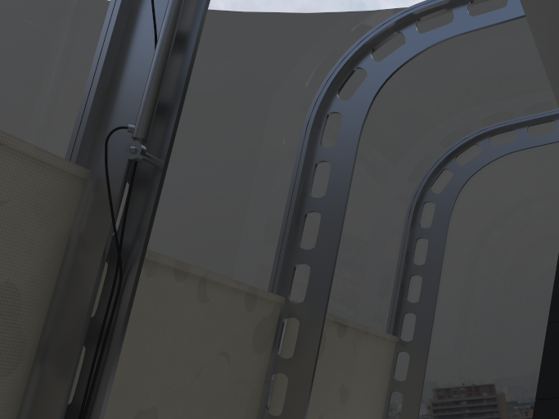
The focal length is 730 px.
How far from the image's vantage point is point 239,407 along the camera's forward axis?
3.65m

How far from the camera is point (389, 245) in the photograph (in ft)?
17.8

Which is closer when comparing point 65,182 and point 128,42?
point 65,182

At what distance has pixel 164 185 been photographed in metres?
3.10

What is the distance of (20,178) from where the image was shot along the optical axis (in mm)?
2359

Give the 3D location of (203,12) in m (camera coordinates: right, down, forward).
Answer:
(-0.29, -0.74, 2.71)

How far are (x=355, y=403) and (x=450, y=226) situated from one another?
62.9 inches

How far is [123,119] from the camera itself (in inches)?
104

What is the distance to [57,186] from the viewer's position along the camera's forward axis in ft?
8.19

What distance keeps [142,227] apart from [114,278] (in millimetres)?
196

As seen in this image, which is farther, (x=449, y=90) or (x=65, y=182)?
(x=449, y=90)

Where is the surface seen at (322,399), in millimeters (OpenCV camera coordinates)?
(267, 1163, 4481)

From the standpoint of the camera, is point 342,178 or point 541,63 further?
point 541,63

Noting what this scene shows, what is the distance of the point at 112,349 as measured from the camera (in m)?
2.48

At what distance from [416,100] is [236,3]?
1928 mm

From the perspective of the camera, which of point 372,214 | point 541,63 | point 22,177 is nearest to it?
point 22,177

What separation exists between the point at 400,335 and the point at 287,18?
287 centimetres

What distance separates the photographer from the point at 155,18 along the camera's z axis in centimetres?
270

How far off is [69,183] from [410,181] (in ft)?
11.5

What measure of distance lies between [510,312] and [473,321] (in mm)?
277

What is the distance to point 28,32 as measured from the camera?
2.41 meters

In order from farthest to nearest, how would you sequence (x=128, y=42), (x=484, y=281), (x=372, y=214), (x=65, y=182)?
(x=484, y=281)
(x=372, y=214)
(x=128, y=42)
(x=65, y=182)

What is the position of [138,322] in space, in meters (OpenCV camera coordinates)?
(-0.56, 0.45, 2.93)
